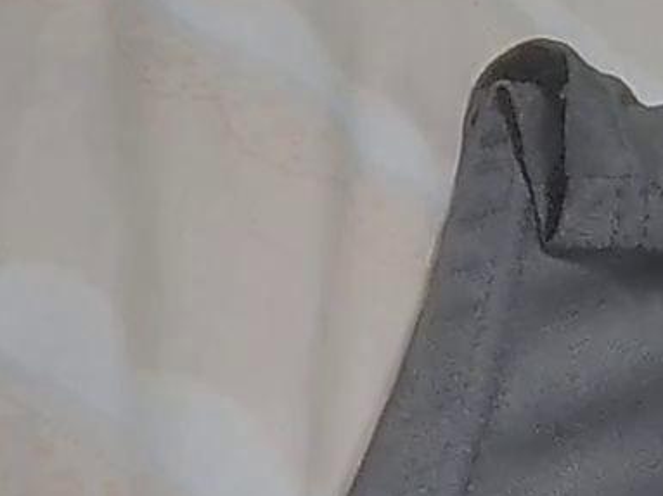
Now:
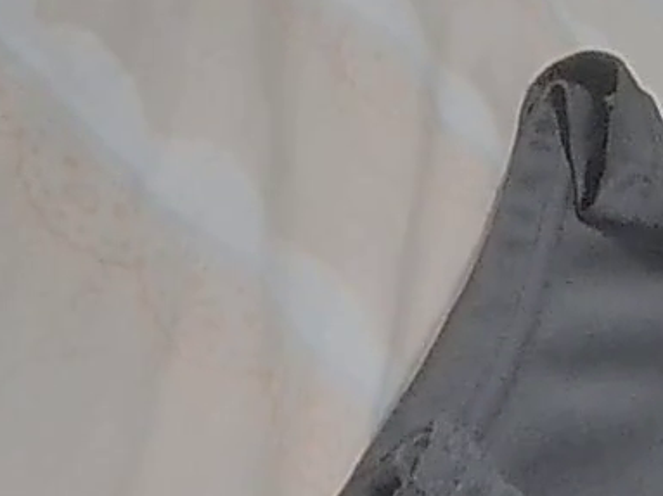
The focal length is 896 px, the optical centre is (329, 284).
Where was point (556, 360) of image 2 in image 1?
[523, 449]
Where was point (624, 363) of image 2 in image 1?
[614, 428]
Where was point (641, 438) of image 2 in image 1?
out of view
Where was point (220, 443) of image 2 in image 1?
out of view
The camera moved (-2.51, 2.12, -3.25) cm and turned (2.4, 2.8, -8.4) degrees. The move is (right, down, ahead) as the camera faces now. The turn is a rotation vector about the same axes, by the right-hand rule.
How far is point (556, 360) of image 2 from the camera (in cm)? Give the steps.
Same point in image 1: (523, 449)
Lens distortion: small
Corrected for the turn = (523, 449) rotated by (-2.4, -2.8, 8.4) degrees = (450, 510)
Shift in y = 510 - 360 = 150 px
Pixels from centre = 510 - 284 = 226 px
Depth = (focal length · move down - pixels from centre · move ahead) / shift = (896 · 2.12 - 226 · (-3.25)) / 150 = (1899.52 - (-734.5)) / 150 = 2634.02 / 150 = 17.6 cm
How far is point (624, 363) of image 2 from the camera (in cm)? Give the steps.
Same point in image 1: (614, 428)
Lens distortion: too large to triangulate
Depth by eye ≈ 18.6 cm
